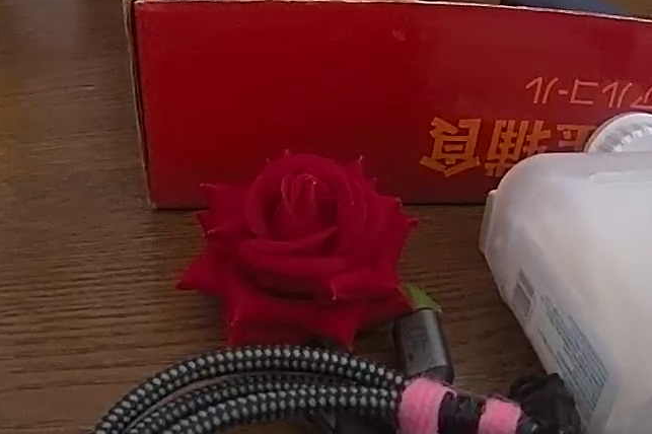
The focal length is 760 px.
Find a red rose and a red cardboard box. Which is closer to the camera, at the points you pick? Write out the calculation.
Red rose: pixel (303, 244), depth ≈ 17.5 cm
Red cardboard box: pixel (332, 25), depth ≈ 20.1 cm
Depths: 17.5 < 20.1
Answer: red rose
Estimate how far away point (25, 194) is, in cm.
25.4
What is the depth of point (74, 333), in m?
0.198
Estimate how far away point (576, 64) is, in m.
0.210
